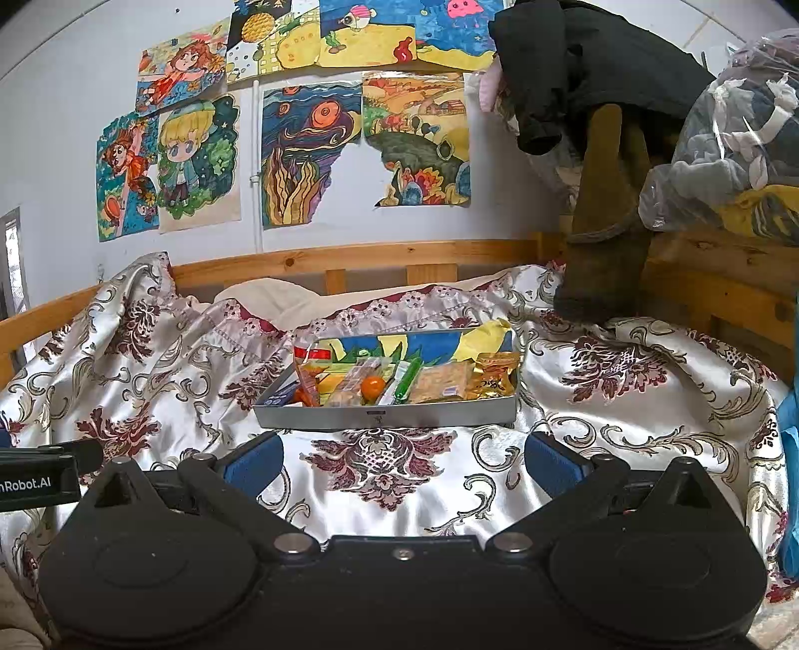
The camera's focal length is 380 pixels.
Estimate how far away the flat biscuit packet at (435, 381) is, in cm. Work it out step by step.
Actual size ≈ 8.0 cm
Endpoints: (411, 384), (470, 379)
Size in pixels = √((470 − 411)² + (384 − 379)²) = 59 px
Distance from the camera = focal length × actual size / size in pixels = 380 × 8.0 / 59 = 51.5 cm
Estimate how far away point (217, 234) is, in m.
0.856
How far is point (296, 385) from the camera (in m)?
0.561
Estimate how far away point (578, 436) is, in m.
0.394
